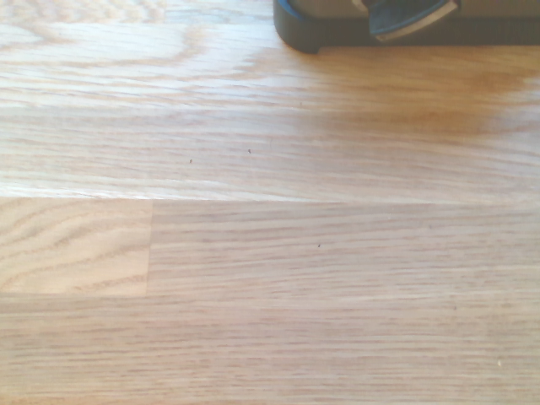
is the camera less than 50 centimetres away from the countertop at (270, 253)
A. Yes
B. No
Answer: A
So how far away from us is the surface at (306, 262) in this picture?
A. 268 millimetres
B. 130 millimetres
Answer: A
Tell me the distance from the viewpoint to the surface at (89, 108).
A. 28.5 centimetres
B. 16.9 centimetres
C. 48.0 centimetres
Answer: A
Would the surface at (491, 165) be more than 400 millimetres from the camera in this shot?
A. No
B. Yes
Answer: A
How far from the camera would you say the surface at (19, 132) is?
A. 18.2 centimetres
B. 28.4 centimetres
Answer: B
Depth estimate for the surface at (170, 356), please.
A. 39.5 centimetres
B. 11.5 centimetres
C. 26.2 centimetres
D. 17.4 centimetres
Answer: C
